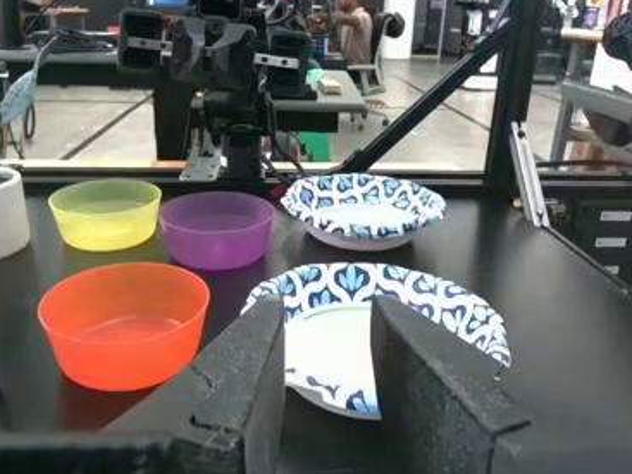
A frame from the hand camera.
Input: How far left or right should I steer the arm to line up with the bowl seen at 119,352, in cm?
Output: 11.2 cm to the left or so.
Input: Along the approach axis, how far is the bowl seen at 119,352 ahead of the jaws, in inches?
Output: Roughly 8.2 in.
